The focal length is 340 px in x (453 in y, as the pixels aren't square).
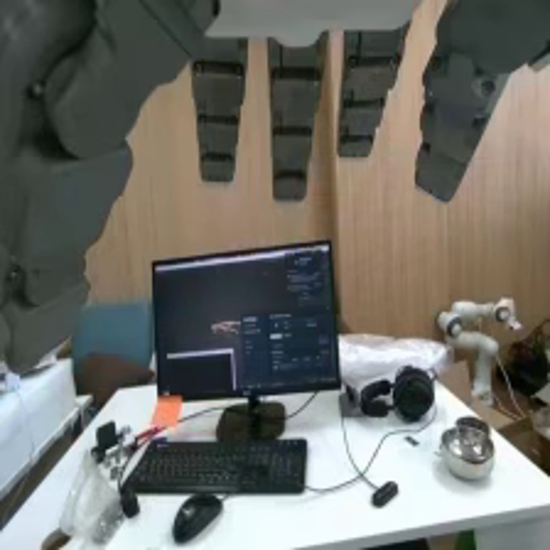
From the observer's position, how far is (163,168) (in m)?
2.65

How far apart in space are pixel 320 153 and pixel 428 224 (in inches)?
37.90

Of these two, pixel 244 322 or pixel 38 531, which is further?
pixel 244 322

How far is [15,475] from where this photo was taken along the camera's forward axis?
91.7cm

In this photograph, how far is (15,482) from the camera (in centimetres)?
90.7

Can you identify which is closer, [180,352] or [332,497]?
[332,497]

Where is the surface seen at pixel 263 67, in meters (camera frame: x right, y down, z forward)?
(-0.115, -1.232, 2.657)

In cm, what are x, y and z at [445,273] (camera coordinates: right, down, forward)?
(135.1, 0.0, 270.9)

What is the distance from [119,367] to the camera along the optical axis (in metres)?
2.17

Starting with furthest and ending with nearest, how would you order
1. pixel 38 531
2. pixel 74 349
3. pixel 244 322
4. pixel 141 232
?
pixel 141 232 → pixel 74 349 → pixel 244 322 → pixel 38 531

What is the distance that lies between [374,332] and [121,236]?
6.801 feet

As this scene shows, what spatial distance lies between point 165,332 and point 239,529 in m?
0.49

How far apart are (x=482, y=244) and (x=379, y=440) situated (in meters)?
2.45

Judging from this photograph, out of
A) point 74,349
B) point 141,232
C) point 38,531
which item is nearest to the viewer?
point 38,531

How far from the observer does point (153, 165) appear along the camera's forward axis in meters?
2.64

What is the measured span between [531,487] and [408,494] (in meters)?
0.25

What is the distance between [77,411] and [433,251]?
8.237 ft

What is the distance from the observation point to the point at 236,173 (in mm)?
2689

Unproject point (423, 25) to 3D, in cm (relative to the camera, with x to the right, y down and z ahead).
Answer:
(113.0, -145.7, 260.0)

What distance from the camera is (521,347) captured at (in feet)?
9.30

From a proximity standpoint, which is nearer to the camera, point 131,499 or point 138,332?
point 131,499

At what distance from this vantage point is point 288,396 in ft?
3.81

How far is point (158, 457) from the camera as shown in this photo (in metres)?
0.89
